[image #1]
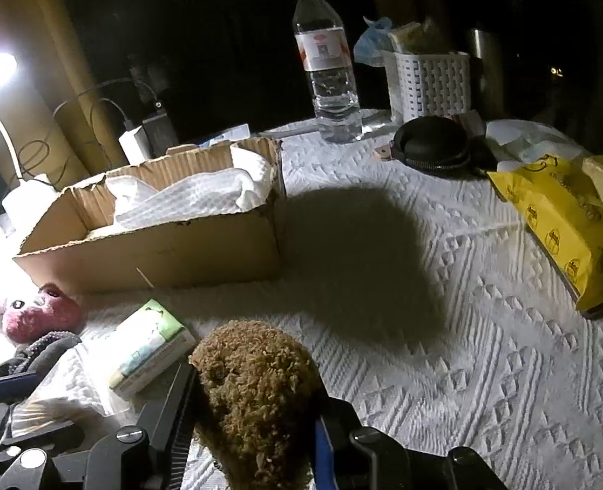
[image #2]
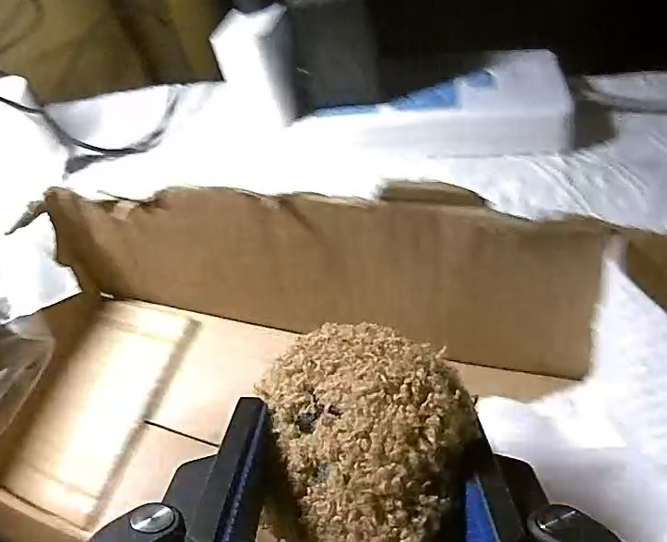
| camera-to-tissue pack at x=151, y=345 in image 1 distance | 185 millimetres |
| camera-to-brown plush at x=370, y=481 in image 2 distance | 92 millimetres |
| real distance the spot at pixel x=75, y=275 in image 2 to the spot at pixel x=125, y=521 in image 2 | 188 millimetres |
